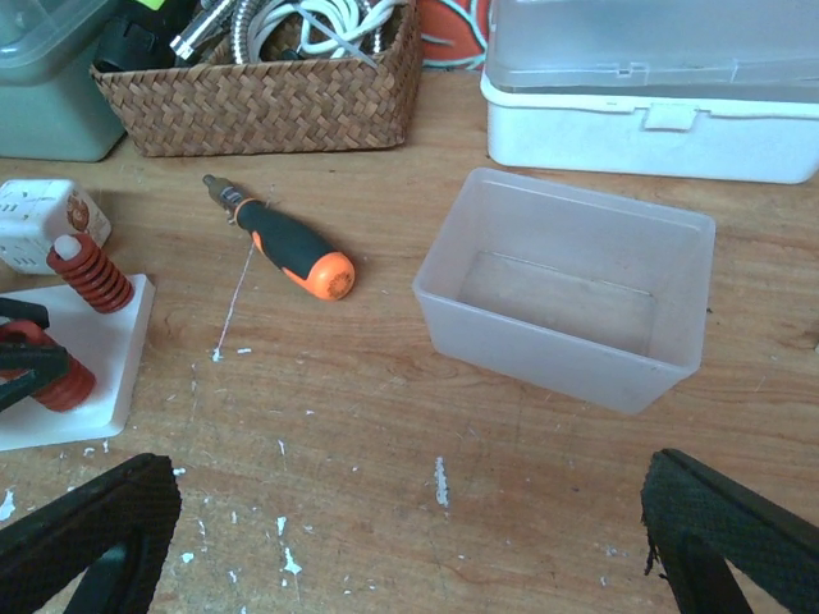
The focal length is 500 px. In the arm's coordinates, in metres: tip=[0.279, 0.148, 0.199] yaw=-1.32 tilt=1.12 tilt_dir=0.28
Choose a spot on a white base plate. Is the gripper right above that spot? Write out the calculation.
White base plate: at (106, 342)
Where the gripper would land: (437, 599)
Offset right in the image ≈ -0.220 m
Offset up in the image ≈ 0.148 m
Image right, in the arm's axes = (cos(yaw), sin(yaw)) = (cos(-1.32), sin(-1.32)) = (0.248, -0.969)
Image up, in the arm's axes = (-sin(yaw), cos(yaw)) = (0.969, 0.248)
Move = offset right × image right + offset up × image up = -0.220 × (0.248, -0.969) + 0.148 × (0.969, 0.248) = (0.089, 0.250) m
Target = tip + move = (0.279, 0.148) + (0.089, 0.250) = (0.368, 0.398) m
Length of the move = √(0.089² + 0.250²) = 0.265 m
Lined up (within 0.02 m)? 0.265 ≥ 0.02, so no
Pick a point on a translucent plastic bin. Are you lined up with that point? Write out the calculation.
Translucent plastic bin: at (570, 291)
Where the gripper would land: (437, 599)
Offset right in the image ≈ 0.096 m
Offset up in the image ≈ 0.185 m
Image right, in the arm's axes = (cos(yaw), sin(yaw)) = (cos(-1.32), sin(-1.32)) = (0.248, -0.969)
Image up, in the arm's axes = (-sin(yaw), cos(yaw)) = (0.969, 0.248)
Move = offset right × image right + offset up × image up = 0.096 × (0.248, -0.969) + 0.185 × (0.969, 0.248) = (0.203, -0.047) m
Target = tip + move = (0.279, 0.148) + (0.203, -0.047) = (0.482, 0.101) m
Length of the move = √(0.203² + (-0.047)²) = 0.208 m
Lined up (within 0.02 m)? 0.208 ≥ 0.02, so no
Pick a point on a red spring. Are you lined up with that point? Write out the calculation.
Red spring: at (90, 271)
Where the gripper would land: (437, 599)
Offset right in the image ≈ -0.218 m
Offset up in the image ≈ 0.176 m
Image right, in the arm's axes = (cos(yaw), sin(yaw)) = (cos(-1.32), sin(-1.32)) = (0.248, -0.969)
Image up, in the arm's axes = (-sin(yaw), cos(yaw)) = (0.969, 0.248)
Move = offset right × image right + offset up × image up = -0.218 × (0.248, -0.969) + 0.176 × (0.969, 0.248) = (0.116, 0.255) m
Target = tip + move = (0.279, 0.148) + (0.116, 0.255) = (0.395, 0.403) m
Length of the move = √(0.116² + 0.255²) = 0.280 m
Lined up (within 0.02 m)? 0.280 ≥ 0.02, so no
